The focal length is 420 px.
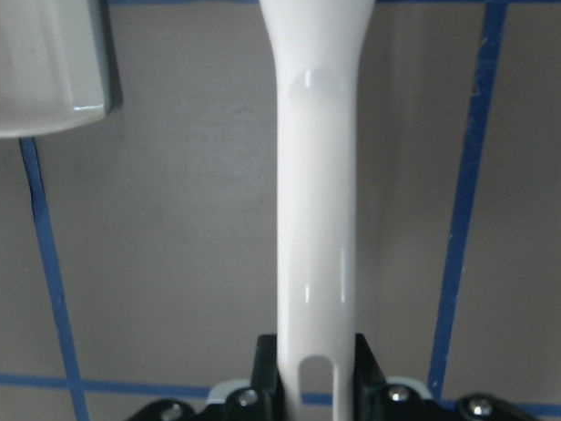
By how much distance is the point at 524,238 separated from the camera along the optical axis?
230 mm

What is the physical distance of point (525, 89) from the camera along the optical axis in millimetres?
204

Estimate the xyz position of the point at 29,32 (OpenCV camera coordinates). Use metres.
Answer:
(-0.127, -0.090, 0.212)

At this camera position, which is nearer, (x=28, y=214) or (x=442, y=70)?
(x=442, y=70)

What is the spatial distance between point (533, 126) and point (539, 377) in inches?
6.24

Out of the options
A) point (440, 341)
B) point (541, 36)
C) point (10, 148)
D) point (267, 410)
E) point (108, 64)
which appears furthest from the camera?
point (440, 341)

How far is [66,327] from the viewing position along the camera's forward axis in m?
0.277

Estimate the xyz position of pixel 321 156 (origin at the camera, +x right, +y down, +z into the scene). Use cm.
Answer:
(1.2, -1.6, 12.4)

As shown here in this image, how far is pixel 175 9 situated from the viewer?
20.4 cm

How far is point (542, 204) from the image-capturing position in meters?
0.223

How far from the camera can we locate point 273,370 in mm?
132

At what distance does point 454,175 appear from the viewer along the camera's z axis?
0.728ft

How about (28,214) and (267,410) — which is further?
(28,214)

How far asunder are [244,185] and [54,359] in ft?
0.604

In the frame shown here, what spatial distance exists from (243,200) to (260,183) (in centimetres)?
1.4

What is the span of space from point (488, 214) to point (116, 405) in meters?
0.273

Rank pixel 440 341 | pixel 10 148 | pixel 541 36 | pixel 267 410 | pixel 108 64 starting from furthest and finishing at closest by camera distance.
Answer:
pixel 440 341 > pixel 10 148 > pixel 108 64 > pixel 541 36 > pixel 267 410

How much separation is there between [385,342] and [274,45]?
197 millimetres

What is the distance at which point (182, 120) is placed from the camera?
0.735 feet

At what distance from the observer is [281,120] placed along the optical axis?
0.129 meters

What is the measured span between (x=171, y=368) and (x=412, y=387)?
0.671 feet

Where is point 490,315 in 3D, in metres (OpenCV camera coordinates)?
(0.124, 0.062, 0.249)
